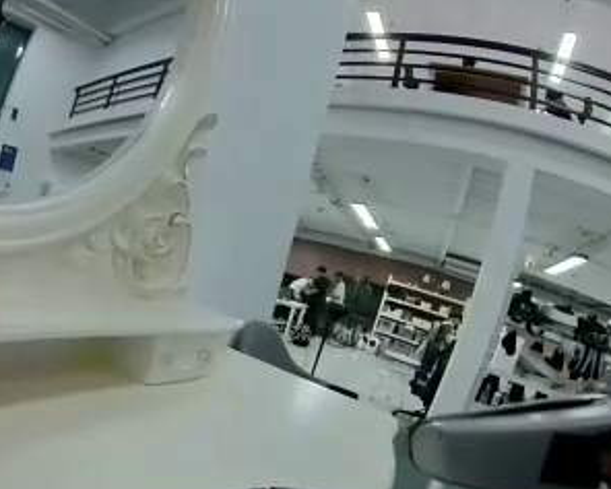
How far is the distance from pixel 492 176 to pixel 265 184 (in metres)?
3.12

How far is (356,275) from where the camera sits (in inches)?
210.07

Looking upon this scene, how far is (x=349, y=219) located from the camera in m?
5.01

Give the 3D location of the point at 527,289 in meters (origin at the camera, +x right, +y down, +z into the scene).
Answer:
(1.941, 0.288, 2.465)

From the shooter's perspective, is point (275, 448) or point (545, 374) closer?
point (275, 448)

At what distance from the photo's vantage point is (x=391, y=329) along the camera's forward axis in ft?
16.23

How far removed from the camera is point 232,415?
12.94 inches

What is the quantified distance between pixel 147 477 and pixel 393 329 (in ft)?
16.91

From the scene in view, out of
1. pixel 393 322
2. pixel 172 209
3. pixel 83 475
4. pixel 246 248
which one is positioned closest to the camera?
pixel 83 475

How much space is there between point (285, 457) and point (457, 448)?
24.1 cm

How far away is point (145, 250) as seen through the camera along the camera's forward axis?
43.2cm

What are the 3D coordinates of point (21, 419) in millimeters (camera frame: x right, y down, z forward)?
(-256, 140, 180)

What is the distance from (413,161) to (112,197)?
348.2 centimetres

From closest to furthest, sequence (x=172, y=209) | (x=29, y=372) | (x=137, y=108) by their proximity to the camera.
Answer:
(x=29, y=372) → (x=172, y=209) → (x=137, y=108)

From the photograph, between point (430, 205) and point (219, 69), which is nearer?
point (219, 69)

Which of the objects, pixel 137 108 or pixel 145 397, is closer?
pixel 145 397

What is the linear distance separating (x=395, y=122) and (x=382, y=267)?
285.8cm

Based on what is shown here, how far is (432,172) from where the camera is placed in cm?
354.6

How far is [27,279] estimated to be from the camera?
0.28m

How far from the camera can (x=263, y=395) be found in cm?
42.1

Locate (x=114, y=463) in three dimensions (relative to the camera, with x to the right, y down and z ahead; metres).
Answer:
(-0.155, 0.168, 0.179)

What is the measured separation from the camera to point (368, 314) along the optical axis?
499.0cm

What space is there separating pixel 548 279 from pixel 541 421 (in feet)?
10.50
